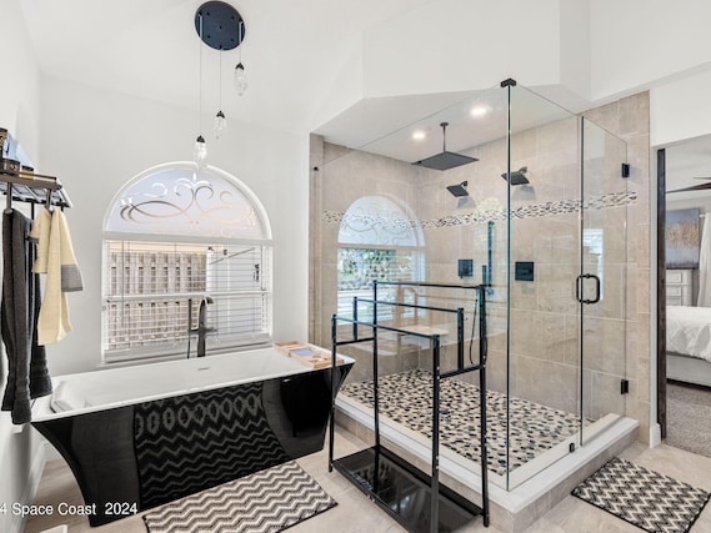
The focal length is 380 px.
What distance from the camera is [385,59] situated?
2.67 m

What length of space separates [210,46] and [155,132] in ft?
2.54

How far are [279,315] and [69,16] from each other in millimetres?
2483

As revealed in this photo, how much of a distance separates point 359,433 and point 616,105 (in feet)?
10.1

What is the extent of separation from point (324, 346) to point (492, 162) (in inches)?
84.6

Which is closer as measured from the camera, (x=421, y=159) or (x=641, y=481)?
(x=641, y=481)

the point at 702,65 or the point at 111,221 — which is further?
the point at 111,221

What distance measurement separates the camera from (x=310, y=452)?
8.74 ft

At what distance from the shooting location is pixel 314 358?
2.90 m

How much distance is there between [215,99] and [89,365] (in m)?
2.17

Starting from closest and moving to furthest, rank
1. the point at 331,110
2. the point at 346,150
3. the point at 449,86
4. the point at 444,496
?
the point at 444,496, the point at 449,86, the point at 331,110, the point at 346,150

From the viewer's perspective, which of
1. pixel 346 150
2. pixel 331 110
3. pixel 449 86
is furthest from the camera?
pixel 346 150

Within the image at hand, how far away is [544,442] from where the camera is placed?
2.28 meters

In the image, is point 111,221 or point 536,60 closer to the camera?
point 536,60

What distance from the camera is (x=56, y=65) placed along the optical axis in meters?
2.48

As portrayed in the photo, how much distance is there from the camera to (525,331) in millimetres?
2491

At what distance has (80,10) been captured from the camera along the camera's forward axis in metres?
2.22

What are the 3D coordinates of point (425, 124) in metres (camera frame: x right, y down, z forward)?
(0.52, -1.06, 2.81)

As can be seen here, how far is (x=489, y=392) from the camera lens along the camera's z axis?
2.21 metres

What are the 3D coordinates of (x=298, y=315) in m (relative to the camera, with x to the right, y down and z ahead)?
(-0.54, 0.46, 3.58)

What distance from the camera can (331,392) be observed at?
8.67ft

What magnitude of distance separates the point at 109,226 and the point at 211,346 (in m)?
1.20

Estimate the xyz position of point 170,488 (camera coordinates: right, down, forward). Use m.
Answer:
(-1.04, 1.25, 2.16)
